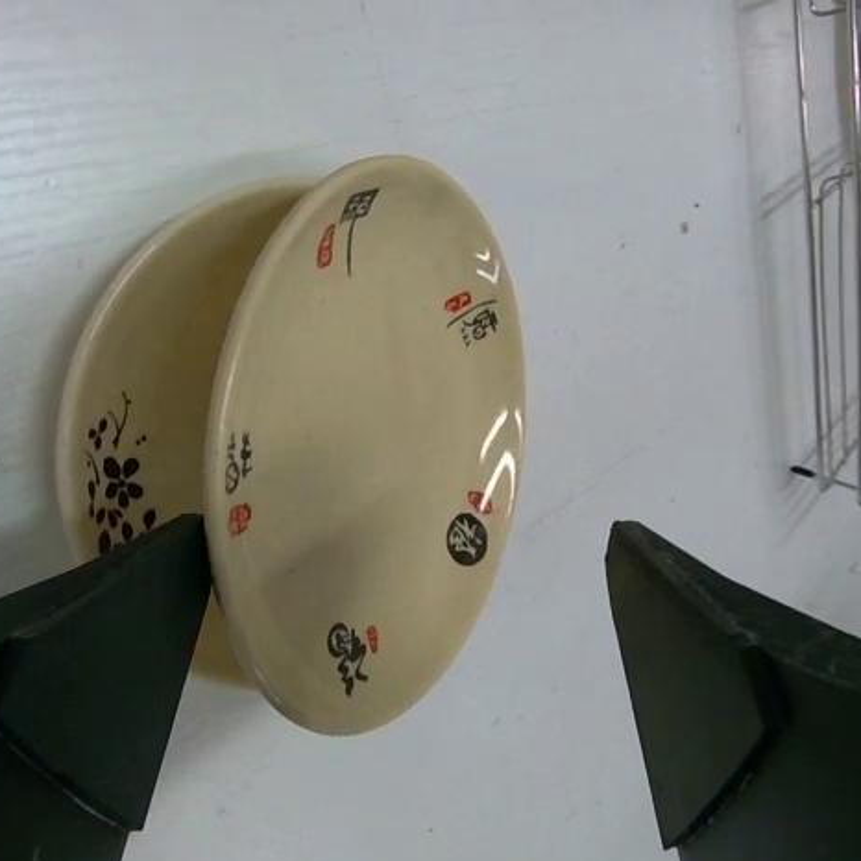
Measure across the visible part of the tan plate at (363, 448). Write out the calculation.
Physical size ≈ 15.0 cm
Edges: (352, 731), (376, 157)
Size in pixels = √((376 - 352)² + (731 - 157)²) = 575 px
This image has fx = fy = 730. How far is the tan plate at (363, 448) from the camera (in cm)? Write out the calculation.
Distance = focal length × physical size / size in pixels = 730 × 15.0 / 575 = 19.0 cm
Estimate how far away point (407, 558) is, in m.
0.227
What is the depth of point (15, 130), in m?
0.164
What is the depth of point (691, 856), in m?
0.101
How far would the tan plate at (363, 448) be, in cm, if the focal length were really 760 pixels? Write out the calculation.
Distance = focal length × physical size / size in pixels = 760 × 15.0 / 575 = 19.8 cm
